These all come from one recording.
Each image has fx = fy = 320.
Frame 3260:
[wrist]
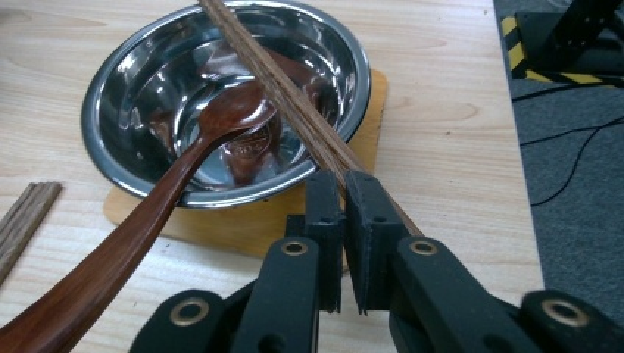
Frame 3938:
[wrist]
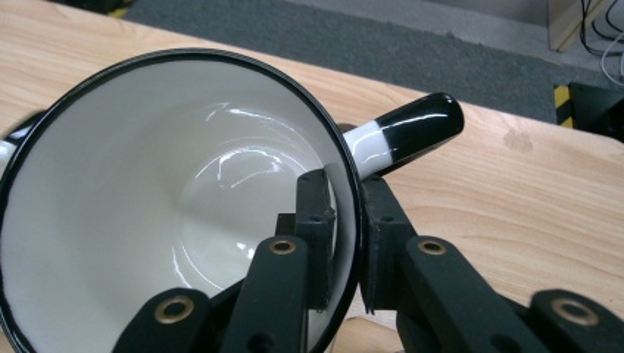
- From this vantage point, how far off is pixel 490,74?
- 1.185 m
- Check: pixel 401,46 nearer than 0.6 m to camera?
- Nope
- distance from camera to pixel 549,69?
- 1.203 m
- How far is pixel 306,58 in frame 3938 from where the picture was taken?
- 1.206 m
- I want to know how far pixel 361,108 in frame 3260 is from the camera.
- 0.139 m
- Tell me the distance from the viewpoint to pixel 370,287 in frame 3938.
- 0.076 m
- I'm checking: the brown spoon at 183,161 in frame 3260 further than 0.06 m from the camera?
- Yep
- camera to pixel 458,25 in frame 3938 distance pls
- 1.312 m
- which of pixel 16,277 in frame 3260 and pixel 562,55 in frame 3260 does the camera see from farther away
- Pixel 562,55 in frame 3260
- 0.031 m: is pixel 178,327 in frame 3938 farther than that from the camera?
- Yep
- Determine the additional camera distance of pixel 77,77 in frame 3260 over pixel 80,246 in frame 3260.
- 0.068 m
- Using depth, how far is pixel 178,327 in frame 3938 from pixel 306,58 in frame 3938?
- 1.248 m
